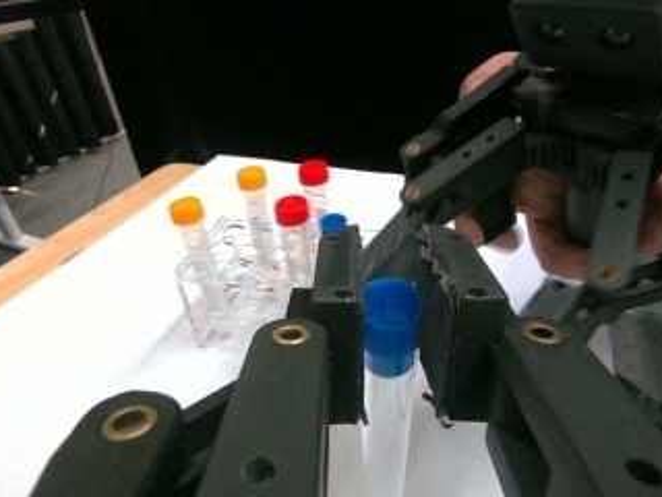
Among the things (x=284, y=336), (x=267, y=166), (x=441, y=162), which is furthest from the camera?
(x=267, y=166)

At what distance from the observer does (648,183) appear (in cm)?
14.1

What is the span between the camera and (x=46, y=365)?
350 mm

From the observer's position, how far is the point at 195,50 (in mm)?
1346

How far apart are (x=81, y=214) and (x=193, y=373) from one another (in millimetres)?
1805

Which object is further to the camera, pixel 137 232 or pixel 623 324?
pixel 623 324

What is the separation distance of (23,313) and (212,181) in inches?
10.56

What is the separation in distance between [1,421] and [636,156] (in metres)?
0.392

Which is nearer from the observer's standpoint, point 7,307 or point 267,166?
point 7,307

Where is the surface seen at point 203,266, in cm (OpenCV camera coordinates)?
(-8.8, 1.2, 31.6)

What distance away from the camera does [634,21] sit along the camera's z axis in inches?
4.95

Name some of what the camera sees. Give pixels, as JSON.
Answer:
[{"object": "clear tube", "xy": [385, 415]}]

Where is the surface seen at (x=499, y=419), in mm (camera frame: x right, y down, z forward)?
(28, 28, 72)

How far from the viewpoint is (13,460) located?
0.286 m

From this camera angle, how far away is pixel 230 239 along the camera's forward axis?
1.149ft

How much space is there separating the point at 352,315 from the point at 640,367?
4.113ft

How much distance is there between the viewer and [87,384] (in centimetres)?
33.2

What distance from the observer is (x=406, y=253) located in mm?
152
